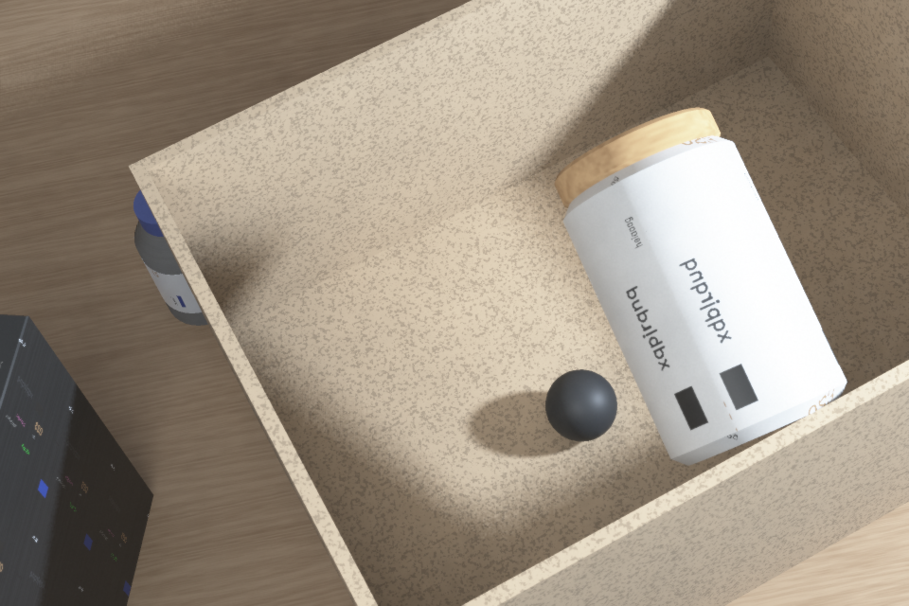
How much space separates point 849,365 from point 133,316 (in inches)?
16.78

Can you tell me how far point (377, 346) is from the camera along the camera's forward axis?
2.993 feet

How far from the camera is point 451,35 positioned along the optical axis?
82.2cm

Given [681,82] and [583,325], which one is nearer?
[583,325]

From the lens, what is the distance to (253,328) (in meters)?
0.93

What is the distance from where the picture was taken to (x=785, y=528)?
0.76 meters

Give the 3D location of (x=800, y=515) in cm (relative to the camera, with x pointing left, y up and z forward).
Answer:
(-16.9, -10.4, 75.6)

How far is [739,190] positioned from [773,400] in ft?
0.32

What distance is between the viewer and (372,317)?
923 millimetres

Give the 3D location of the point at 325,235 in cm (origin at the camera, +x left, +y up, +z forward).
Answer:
(7.6, 4.0, 90.4)

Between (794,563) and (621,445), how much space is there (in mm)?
114

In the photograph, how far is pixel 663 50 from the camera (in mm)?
927

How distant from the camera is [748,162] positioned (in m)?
0.95

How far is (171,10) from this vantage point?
1071mm

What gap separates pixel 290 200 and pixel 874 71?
13.21 inches

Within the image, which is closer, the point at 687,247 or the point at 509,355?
the point at 687,247

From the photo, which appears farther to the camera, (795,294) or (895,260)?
(895,260)

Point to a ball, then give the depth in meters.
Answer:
(581, 405), 0.836 meters
